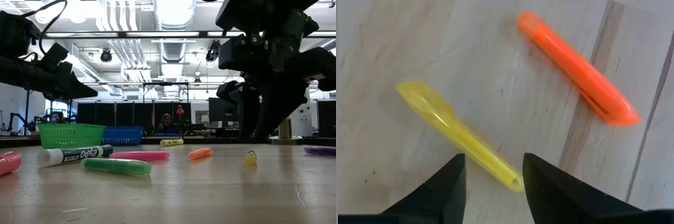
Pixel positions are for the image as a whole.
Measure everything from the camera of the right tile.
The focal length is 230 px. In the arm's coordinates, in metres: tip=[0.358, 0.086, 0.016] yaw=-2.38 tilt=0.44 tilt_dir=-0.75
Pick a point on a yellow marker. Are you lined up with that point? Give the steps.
Yellow marker: at (457, 135)
Where the gripper would land: (497, 162)
Gap right in the picture ≈ -0.022 m
Gap up in the picture ≈ 0.015 m
Picture right, in the arm's axes = (cos(yaw), sin(yaw)) = (cos(-2.38), sin(-2.38)) = (-0.724, -0.690)
Picture up, in the arm's axes = (-sin(yaw), cos(yaw)) = (0.690, -0.724)
Move = gap right × picture right + gap up × picture up = -0.022 × (-0.724, -0.690) + 0.015 × (0.690, -0.724) = (0.026, 0.004) m
New position = tip + move = (0.358, 0.086) + (0.026, 0.004) = (0.384, 0.090) m
Distance to move = √(0.026² + 0.004²) = 0.026 m
Lined up (within 0.02 m)? 0.026 ≥ 0.02, so no
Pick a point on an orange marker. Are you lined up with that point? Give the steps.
Orange marker: at (578, 71)
Where the gripper would land: (497, 162)
Gap right in the picture ≈ 0.043 m
Gap up in the picture ≈ 0.050 m
Picture right, in the arm's axes = (cos(yaw), sin(yaw)) = (cos(-2.38), sin(-2.38)) = (-0.724, -0.690)
Picture up, in the arm's axes = (-sin(yaw), cos(yaw)) = (0.690, -0.724)
Move = gap right × picture right + gap up × picture up = 0.043 × (-0.724, -0.690) + 0.050 × (0.690, -0.724) = (0.003, -0.066) m
New position = tip + move = (0.358, 0.086) + (0.003, -0.066) = (0.361, 0.020) m
Distance to move = √(0.003² + (-0.066)²) = 0.066 m
Lined up (within 0.02 m)? 0.066 ≥ 0.02, so no
